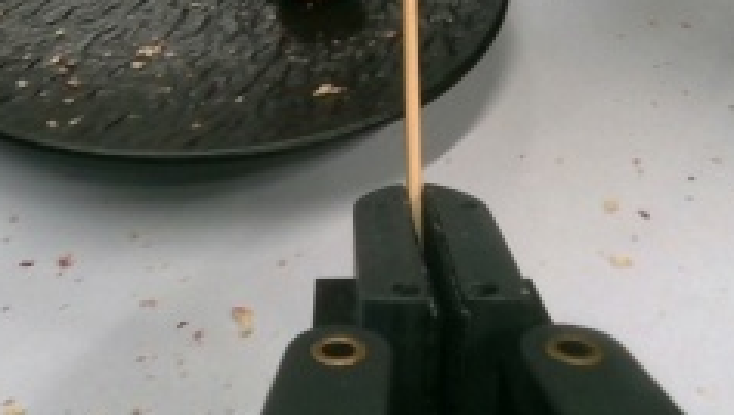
<question>How far away does the point at (512,147) sit from the point where this was shot? Measure in cm.</question>
<answer>20.4</answer>
<question>Estimate how far from the lens the point at (379,218) is. Measure in cm.</question>
<answer>9.8</answer>
<question>Compare the depth of the point at (351,119) and the point at (342,326). Which is farther?</question>
<answer>point at (351,119)</answer>
<question>How far does the camera sit from the point at (159,91)? Measure in cm.</question>
<answer>18.1</answer>
<question>From the camera, how far is the point at (153,305)? Measure in cm.</question>
<answer>15.7</answer>
<question>Estimate the true distance between the point at (351,119) and the point at (512,147). Measure in cm.</question>
<answer>5.8</answer>
<question>distance camera the point at (589,388)
Measure in cm.</question>
<answer>6.5</answer>
